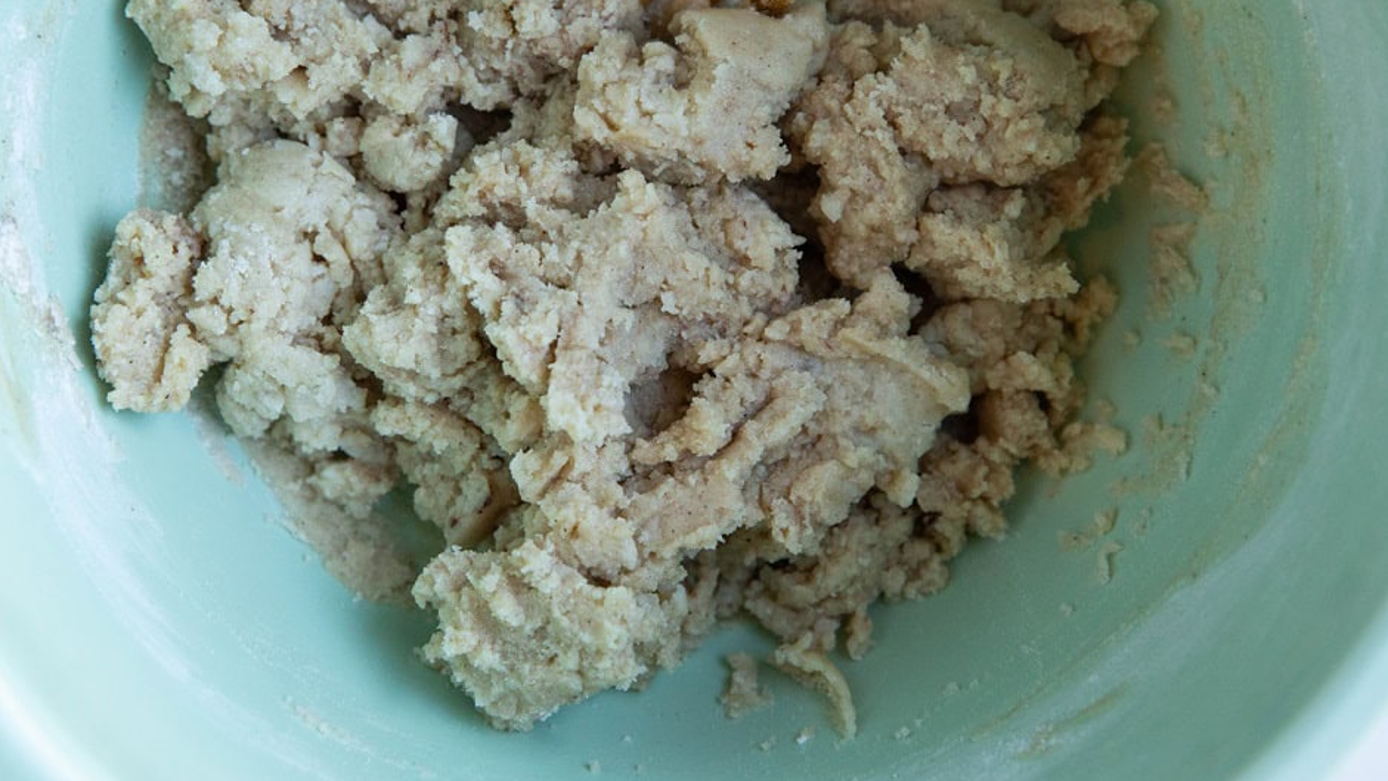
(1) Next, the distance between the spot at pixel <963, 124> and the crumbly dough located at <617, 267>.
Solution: 57 mm
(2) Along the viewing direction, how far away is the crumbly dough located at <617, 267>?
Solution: Approximately 314 mm.
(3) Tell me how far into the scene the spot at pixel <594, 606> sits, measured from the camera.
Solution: Maybe 308 mm.
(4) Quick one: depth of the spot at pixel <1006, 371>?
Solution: 330 mm or so.
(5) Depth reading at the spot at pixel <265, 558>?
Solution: I'd say 329 mm.
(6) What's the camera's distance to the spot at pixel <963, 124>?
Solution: 321 mm.
